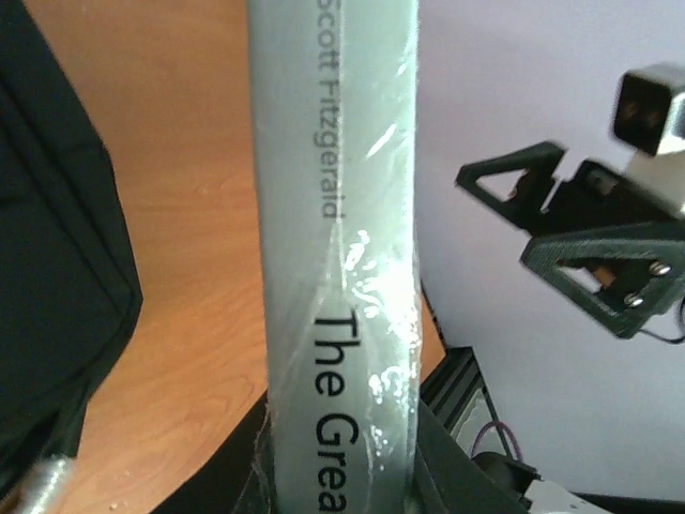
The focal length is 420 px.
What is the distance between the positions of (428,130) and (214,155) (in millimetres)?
376

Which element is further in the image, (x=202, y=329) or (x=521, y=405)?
(x=521, y=405)

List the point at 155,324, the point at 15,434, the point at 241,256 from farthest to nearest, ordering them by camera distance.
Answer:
the point at 241,256 → the point at 155,324 → the point at 15,434

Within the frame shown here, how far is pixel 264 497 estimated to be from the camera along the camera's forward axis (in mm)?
55

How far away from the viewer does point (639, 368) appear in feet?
1.931

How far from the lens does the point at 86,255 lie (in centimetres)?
26.0

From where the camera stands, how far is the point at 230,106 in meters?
0.446

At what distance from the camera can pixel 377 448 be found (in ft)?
0.192

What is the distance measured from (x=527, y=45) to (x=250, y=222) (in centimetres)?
44.5

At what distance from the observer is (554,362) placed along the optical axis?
25.52 inches

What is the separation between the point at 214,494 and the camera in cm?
5.3

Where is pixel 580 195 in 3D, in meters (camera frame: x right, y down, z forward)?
(0.169, -0.045, 0.290)

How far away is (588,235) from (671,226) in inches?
1.60

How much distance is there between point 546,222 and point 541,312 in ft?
1.249

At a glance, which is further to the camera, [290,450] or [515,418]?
[515,418]

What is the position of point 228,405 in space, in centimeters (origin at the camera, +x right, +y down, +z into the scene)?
(-9.3, 12.3, 35.2)

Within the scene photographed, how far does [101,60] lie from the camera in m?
0.347

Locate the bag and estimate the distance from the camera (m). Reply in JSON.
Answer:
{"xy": [52, 278], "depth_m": 0.241}
